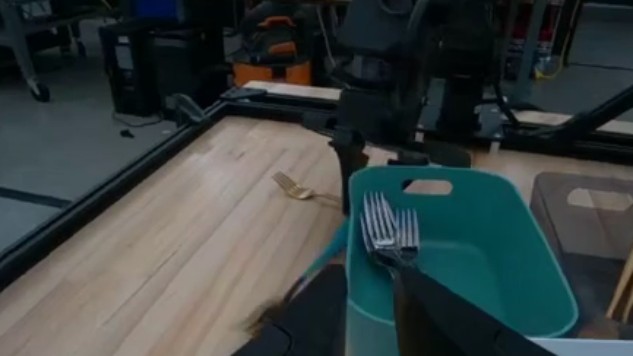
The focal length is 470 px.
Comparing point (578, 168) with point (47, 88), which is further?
point (47, 88)

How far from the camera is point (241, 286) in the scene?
41.2 cm

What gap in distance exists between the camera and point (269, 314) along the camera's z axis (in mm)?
382

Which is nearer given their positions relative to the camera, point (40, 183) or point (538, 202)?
point (538, 202)

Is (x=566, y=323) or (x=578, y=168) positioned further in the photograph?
(x=578, y=168)

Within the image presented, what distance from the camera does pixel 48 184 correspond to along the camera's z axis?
2.302m

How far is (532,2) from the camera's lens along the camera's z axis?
3244 mm

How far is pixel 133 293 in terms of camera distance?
0.403 metres

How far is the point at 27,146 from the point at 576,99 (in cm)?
340.6

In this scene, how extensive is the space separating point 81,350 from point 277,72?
2571 mm

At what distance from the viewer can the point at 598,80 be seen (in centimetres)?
348.9

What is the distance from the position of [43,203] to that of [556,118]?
83.48 inches

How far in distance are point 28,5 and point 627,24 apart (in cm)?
543.6

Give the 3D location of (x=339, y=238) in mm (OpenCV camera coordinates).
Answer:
(24, 61, 473)

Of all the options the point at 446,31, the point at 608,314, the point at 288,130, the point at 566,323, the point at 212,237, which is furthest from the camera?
the point at 288,130

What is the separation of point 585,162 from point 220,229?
50.2cm

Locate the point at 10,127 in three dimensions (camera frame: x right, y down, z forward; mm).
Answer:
(-1849, -302, 2939)

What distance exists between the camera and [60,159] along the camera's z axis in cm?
254.0

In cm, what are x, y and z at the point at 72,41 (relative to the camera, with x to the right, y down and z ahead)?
(-205.8, -114.8, 413.4)

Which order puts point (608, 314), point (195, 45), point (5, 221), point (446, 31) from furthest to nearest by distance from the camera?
1. point (195, 45)
2. point (5, 221)
3. point (446, 31)
4. point (608, 314)

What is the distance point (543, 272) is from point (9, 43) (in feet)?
12.809

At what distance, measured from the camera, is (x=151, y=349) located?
0.349 meters

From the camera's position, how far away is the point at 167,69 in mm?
3031
